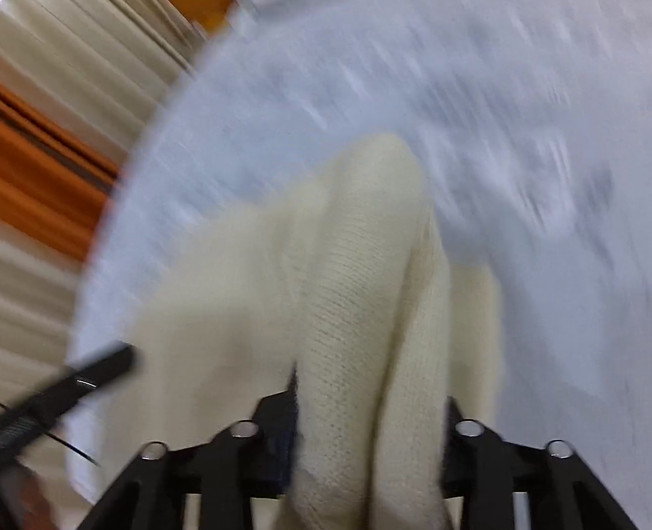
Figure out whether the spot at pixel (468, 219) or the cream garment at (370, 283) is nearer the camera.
cream garment at (370, 283)
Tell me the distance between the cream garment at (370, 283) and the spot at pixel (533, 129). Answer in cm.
19.7
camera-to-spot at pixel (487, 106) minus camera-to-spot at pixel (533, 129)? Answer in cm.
2.8
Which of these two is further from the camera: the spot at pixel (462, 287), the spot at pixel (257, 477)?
spot at pixel (462, 287)
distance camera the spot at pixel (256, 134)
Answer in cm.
34.1
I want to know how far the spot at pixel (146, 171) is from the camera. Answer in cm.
49.7
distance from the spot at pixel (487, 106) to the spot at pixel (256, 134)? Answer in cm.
25.2
